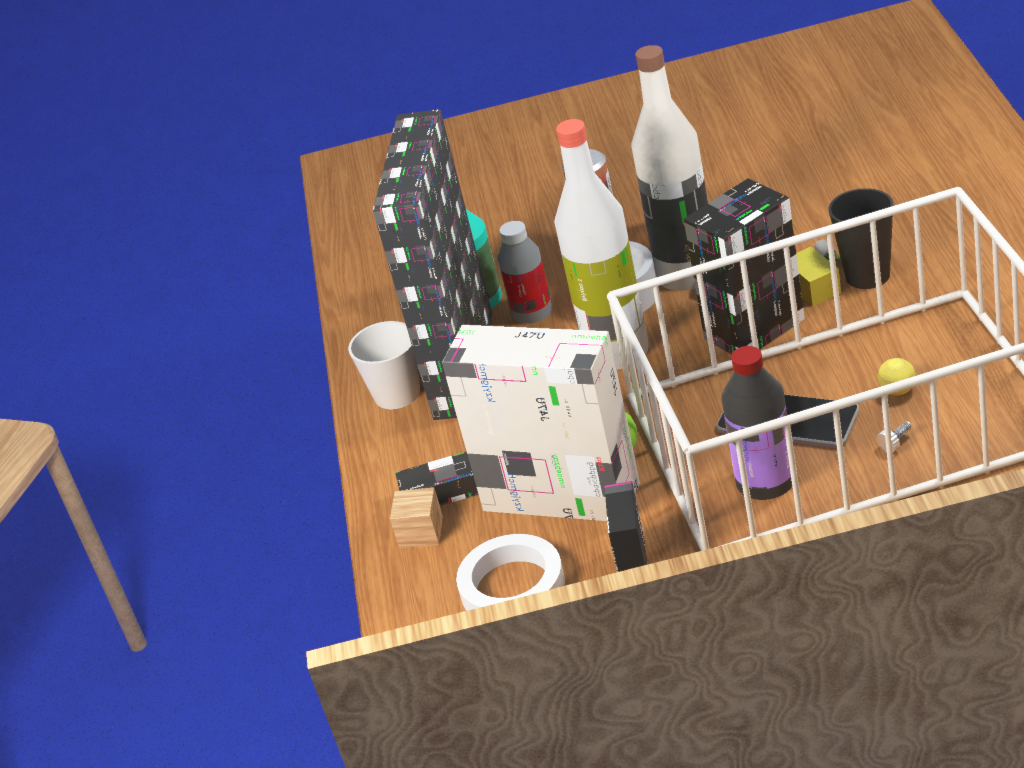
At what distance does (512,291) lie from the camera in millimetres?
2245

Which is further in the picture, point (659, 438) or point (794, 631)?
point (659, 438)

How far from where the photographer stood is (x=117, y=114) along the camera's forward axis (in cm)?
461.7

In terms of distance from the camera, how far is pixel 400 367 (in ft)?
7.048

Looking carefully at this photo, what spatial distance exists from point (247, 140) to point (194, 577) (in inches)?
57.53

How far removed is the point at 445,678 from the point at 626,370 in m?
0.599

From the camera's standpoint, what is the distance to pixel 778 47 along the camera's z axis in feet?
8.738

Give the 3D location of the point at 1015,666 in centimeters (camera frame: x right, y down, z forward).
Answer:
(44.5, 25.0, 168.1)

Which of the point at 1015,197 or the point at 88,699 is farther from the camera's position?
the point at 88,699

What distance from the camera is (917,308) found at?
6.996 feet

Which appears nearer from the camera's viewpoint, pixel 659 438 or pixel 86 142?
pixel 659 438

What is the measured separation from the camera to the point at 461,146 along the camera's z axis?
2623 mm

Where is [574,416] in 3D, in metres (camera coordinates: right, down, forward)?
(0.062, 0.032, 1.887)

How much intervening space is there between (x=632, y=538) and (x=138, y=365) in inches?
83.06

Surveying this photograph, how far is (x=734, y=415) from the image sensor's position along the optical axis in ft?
6.200

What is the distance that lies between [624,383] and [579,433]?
0.838 feet

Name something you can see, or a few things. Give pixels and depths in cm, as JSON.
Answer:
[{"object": "cup", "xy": [860, 236], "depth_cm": 213.5}, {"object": "block", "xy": [815, 276], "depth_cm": 217.0}]

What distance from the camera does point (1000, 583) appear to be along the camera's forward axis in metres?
1.616
